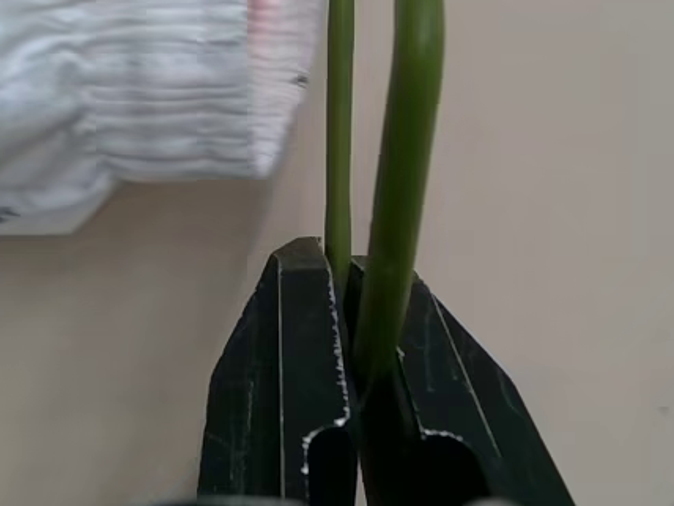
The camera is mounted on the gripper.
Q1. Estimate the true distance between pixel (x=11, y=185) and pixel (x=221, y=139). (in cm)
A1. Approx. 4.1 cm

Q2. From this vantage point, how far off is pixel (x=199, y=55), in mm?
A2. Approx. 106 mm

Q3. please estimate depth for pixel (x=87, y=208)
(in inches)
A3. Approx. 4.6 in

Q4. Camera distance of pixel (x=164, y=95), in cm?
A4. Approx. 10.7 cm

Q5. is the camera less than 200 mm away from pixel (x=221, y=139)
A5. Yes

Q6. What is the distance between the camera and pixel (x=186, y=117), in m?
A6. Approx. 0.109 m

